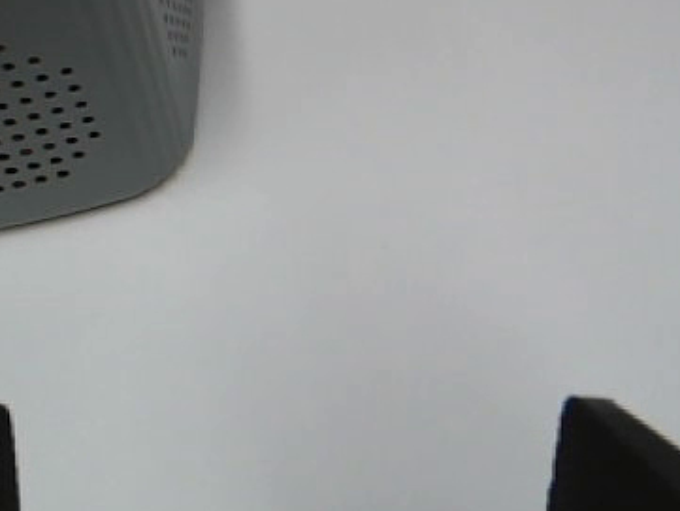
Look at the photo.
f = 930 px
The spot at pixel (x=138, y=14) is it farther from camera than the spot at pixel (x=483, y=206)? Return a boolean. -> false
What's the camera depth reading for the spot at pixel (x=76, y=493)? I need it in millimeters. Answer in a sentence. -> It's about 378mm away.
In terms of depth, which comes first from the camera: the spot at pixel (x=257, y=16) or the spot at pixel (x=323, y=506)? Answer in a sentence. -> That's the spot at pixel (x=323, y=506).
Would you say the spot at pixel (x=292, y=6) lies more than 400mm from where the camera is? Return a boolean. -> true
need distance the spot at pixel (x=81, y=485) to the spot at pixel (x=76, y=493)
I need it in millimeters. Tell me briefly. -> Estimated: 4mm.
